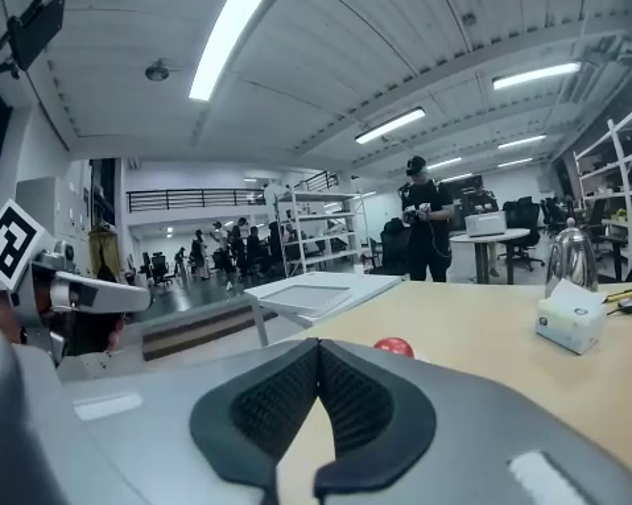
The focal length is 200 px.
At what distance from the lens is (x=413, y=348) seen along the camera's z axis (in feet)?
1.332

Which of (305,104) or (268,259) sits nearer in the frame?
(305,104)

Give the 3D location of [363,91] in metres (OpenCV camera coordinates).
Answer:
(0.618, -2.119, 2.129)

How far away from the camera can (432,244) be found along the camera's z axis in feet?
5.485

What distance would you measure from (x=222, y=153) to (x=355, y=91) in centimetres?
231.7

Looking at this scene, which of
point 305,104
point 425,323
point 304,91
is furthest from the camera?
point 305,104

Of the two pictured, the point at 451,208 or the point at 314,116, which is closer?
the point at 451,208

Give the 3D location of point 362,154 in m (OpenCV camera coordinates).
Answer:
(1.107, -2.347, 4.400)

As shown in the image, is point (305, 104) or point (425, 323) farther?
point (305, 104)

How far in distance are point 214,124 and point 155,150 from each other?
1048 millimetres

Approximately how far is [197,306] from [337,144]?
3840mm

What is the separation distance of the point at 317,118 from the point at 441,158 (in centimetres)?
365.9

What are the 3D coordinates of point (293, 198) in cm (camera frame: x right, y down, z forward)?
(-36.8, -88.0, 315.8)

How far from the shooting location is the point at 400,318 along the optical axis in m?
0.568

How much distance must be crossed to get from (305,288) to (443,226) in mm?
1414

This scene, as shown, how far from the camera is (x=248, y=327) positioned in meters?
2.445

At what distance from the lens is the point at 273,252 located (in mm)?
4043

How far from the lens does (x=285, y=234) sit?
3.723m

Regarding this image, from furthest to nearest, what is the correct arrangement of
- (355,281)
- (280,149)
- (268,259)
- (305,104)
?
(268,259), (280,149), (305,104), (355,281)

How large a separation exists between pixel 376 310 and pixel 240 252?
4507 mm

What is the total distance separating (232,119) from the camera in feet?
7.728

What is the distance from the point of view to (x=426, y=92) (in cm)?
208.8

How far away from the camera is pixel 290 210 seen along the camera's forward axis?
11.930ft
